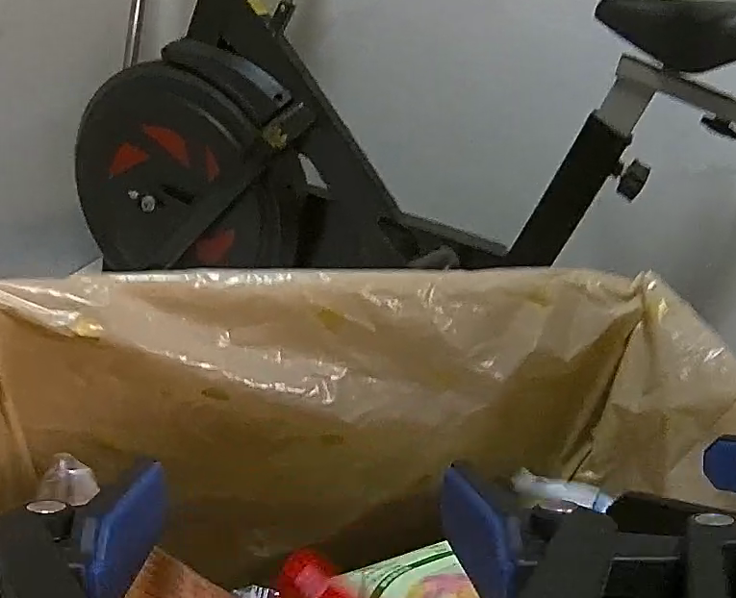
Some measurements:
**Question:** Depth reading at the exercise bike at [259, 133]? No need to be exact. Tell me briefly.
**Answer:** About 988 millimeters.

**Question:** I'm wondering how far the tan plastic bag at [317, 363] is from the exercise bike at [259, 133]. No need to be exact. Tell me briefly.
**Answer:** Estimated: 791 millimeters.

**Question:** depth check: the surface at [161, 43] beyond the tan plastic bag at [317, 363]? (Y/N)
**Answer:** Y

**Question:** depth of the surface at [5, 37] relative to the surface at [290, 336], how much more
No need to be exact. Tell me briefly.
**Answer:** 760 millimeters behind.

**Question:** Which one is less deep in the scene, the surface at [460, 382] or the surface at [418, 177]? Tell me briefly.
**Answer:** That would be the surface at [460, 382].

